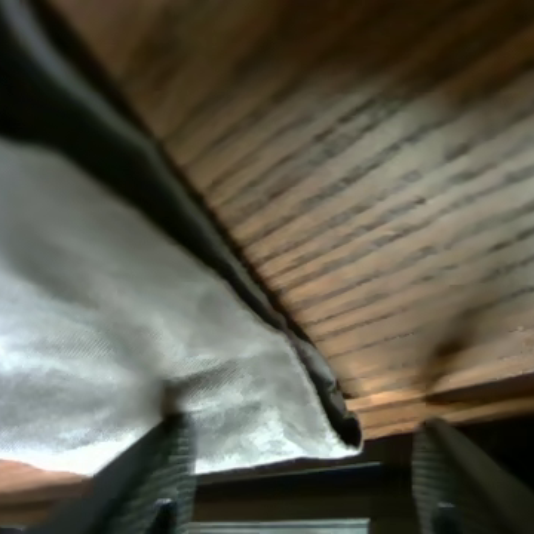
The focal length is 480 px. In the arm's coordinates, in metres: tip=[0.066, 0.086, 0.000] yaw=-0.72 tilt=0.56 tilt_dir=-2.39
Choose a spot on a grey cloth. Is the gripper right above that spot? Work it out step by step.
Grey cloth: at (31, 319)
Spot straight below the gripper: (302, 432)
Gap right in the image ≈ -0.044 m
Gap up in the image ≈ 0.031 m
Image right, in the arm's axes = (cos(yaw), sin(yaw)) = (cos(-0.72), sin(-0.72)) = (0.752, -0.659)
Image up, in the arm's axes = (-sin(yaw), cos(yaw)) = (0.659, 0.752)
Move = gap right · image right + gap up · image up = -0.044 · (0.752, -0.659) + 0.031 · (0.659, 0.752) = (-0.013, 0.052) m
Goal = tip + move = (0.066, 0.086) + (-0.013, 0.052) = (0.053, 0.138) m
Distance to move = √((-0.013)² + 0.052²) = 0.054 m
Lined up (within 0.02 m)? 0.054 ≥ 0.02, so no
